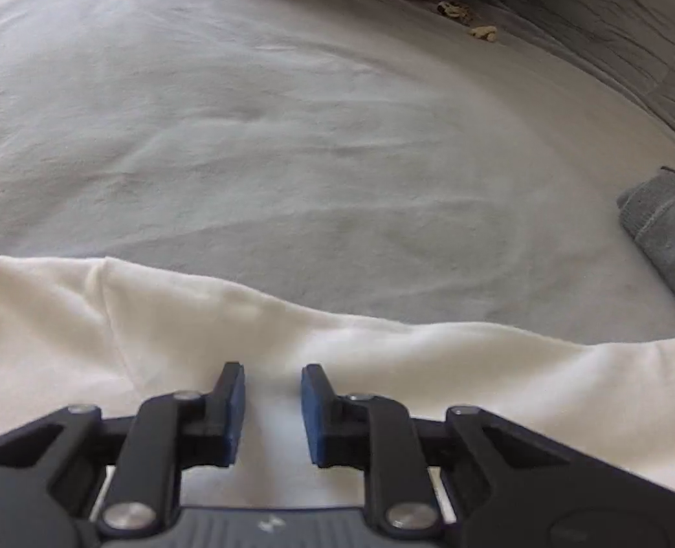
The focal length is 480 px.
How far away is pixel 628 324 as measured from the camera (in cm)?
24.7

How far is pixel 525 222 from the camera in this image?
0.284 meters

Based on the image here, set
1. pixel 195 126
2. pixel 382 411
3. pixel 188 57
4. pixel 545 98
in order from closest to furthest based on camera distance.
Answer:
pixel 382 411, pixel 195 126, pixel 188 57, pixel 545 98

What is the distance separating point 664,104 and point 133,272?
667mm

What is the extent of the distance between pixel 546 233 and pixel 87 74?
335 mm

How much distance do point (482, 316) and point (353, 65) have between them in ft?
0.893

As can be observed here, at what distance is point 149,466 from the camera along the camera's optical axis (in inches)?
2.79

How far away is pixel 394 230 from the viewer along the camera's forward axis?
0.246 meters

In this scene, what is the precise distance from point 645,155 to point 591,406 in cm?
37.1

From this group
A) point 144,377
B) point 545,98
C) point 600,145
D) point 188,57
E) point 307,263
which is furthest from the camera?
point 545,98

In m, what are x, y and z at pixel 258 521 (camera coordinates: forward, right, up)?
(0.060, -0.010, -0.034)

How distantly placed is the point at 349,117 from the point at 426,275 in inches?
5.74

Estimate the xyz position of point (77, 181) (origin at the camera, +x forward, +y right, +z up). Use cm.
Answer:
(21.7, -13.1, 4.7)

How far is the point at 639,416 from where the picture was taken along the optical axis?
195 millimetres

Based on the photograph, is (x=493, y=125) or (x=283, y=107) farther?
(x=493, y=125)

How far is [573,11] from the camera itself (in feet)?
2.007

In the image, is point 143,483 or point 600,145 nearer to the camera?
point 143,483

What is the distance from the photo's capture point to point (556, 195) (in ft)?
1.045

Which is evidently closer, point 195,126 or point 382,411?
point 382,411

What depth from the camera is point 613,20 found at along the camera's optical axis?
561 mm

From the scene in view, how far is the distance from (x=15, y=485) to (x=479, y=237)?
247mm

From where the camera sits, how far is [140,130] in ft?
0.852

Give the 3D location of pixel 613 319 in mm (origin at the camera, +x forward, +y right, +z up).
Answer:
(245, 160, -27)
